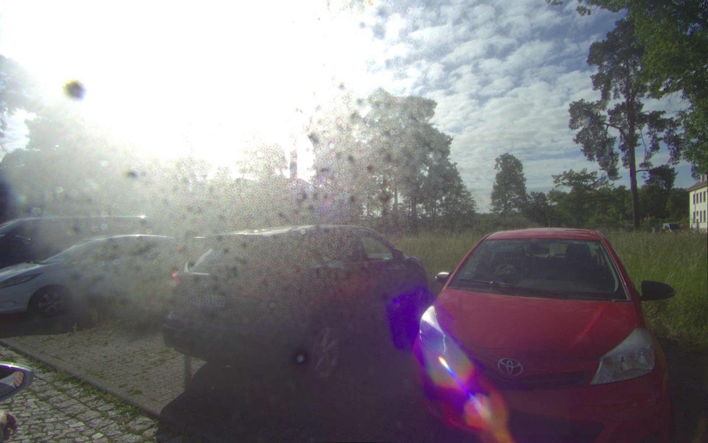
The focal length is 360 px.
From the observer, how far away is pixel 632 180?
35096 millimetres

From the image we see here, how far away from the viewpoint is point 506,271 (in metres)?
4.39

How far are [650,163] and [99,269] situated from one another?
4502 centimetres

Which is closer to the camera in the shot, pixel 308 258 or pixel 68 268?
pixel 308 258

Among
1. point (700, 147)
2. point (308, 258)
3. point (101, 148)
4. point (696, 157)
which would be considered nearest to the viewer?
point (308, 258)

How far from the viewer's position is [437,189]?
154 feet

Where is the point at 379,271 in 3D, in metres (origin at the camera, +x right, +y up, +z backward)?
(0.32, -0.53, -4.56)

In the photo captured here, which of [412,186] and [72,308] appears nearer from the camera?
[72,308]

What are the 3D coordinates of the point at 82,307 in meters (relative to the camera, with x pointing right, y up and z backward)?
(-5.65, -1.58, -7.53)

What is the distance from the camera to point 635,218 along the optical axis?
3472 centimetres

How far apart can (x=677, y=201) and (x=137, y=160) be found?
75493 millimetres

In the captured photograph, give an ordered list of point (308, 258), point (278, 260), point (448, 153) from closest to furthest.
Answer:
point (278, 260) → point (308, 258) → point (448, 153)

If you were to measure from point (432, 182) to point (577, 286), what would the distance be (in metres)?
45.9

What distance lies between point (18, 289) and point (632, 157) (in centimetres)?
4458

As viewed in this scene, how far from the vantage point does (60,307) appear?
6964 millimetres

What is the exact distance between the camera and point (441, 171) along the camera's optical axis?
1915 inches

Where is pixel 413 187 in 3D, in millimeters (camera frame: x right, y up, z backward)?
(8137, 5294, -49438)

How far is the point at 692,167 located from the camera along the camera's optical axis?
912 inches

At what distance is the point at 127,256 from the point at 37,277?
1624 mm

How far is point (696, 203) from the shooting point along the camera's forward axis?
257 feet

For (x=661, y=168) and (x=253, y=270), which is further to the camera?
(x=661, y=168)

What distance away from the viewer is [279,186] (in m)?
66.3

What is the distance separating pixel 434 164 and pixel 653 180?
24.4 metres
